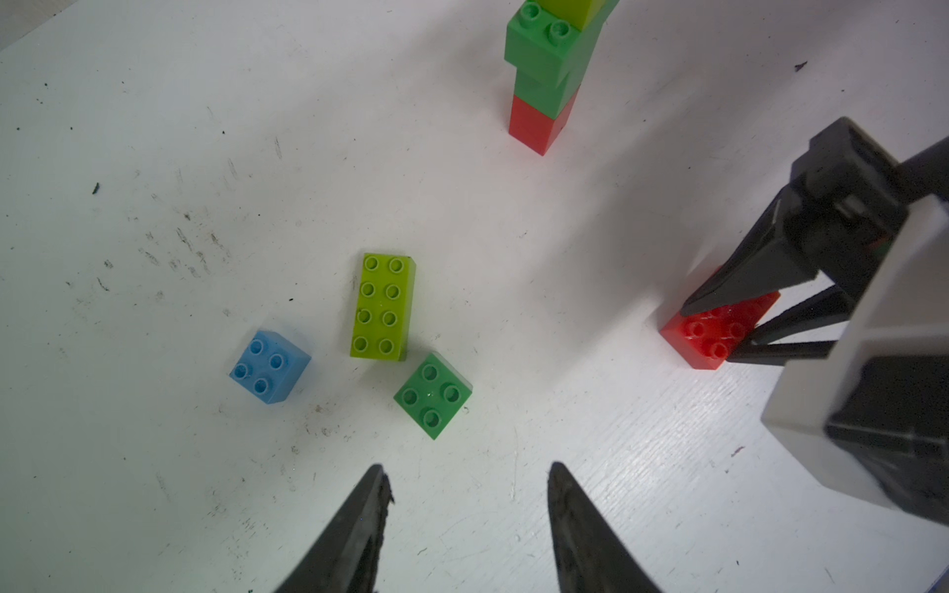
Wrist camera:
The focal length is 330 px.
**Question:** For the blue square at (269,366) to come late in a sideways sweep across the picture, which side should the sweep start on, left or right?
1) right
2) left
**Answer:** 1

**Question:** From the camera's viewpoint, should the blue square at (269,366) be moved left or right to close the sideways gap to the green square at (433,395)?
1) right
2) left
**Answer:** 1

